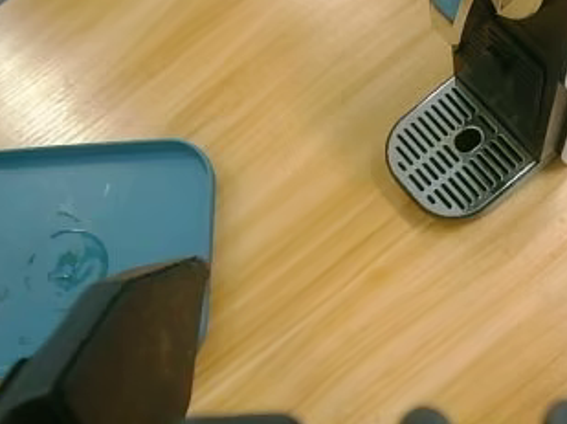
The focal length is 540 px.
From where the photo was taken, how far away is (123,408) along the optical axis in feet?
0.296

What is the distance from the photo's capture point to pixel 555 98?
0.259m

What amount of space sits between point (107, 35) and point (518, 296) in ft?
1.254

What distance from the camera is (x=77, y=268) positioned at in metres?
0.436

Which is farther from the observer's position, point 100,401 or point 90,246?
point 90,246

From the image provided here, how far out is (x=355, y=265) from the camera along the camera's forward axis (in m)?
0.371

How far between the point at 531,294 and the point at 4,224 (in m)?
0.390

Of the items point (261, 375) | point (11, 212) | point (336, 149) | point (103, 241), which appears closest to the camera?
point (261, 375)

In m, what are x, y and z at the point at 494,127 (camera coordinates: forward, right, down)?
(0.343, 0.134, -0.056)

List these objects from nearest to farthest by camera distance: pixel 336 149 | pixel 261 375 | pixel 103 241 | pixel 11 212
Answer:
1. pixel 261 375
2. pixel 336 149
3. pixel 103 241
4. pixel 11 212

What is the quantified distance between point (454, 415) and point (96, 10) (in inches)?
16.82

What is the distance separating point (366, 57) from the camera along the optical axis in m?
0.421

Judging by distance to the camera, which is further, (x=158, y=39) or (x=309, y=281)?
(x=158, y=39)

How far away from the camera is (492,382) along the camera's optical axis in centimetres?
31.4

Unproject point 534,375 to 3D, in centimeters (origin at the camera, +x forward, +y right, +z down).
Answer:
(30.7, 15.4, 10.0)

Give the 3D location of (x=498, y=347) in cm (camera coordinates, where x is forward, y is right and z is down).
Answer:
(32.0, 13.4, 8.4)

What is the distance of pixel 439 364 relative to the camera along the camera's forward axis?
329mm

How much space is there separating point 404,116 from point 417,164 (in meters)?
0.035

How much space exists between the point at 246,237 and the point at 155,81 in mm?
151

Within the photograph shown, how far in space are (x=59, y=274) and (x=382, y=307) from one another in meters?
0.238

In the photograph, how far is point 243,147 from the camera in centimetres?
42.9

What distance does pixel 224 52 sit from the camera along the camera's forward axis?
462mm

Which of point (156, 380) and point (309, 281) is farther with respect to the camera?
point (309, 281)
